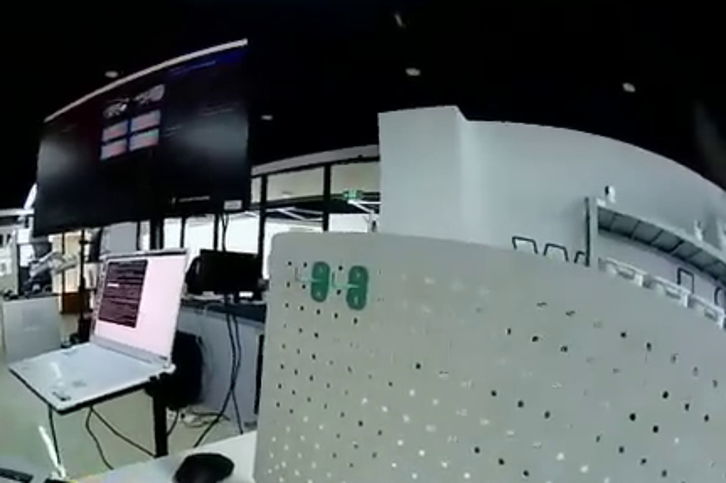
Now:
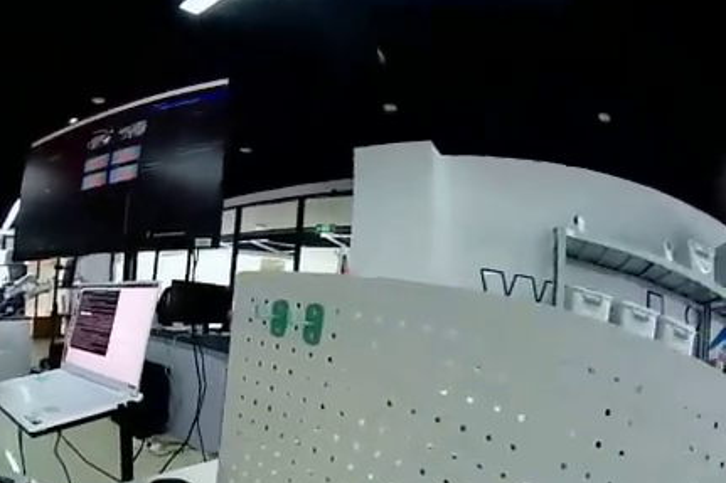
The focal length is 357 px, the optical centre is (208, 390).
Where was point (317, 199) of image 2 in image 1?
[343, 165]
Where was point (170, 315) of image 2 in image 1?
[200, 284]
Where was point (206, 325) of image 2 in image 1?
[237, 294]
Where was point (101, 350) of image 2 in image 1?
[131, 322]
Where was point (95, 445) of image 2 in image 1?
[127, 418]
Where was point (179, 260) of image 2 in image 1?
[206, 228]
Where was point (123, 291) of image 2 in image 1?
[151, 260]
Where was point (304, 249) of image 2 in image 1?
[332, 217]
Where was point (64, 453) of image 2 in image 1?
[96, 428]
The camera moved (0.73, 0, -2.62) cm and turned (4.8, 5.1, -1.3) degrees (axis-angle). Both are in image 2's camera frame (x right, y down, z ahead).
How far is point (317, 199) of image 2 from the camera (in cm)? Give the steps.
Match in image 1: (343, 165)
Lens distortion: too large to triangulate
Estimated depth ≈ 365.3 cm
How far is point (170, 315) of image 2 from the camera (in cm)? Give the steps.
Match in image 1: (200, 284)
Lens distortion: small
Without the rotation = (200, 284) rotated by (-4.8, -5.1, 1.3) degrees = (171, 315)
Shift in x = 171 - 170 = 1 px, too small to triangulate
Estimated depth ≈ 290.1 cm
